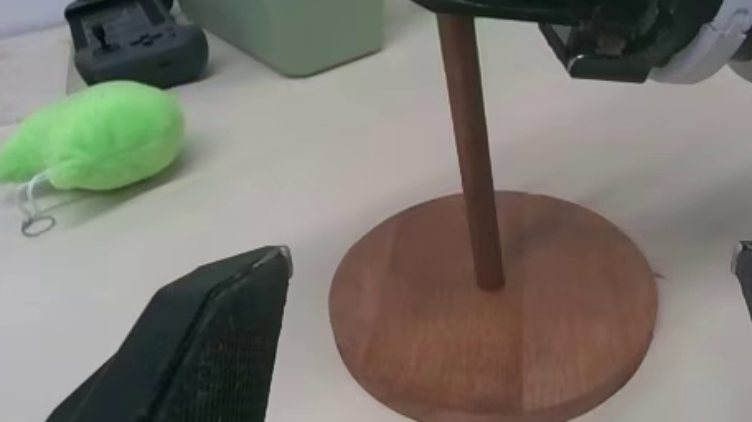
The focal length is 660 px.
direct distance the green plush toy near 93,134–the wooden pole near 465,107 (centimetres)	24
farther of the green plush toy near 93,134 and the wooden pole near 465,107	green plush toy
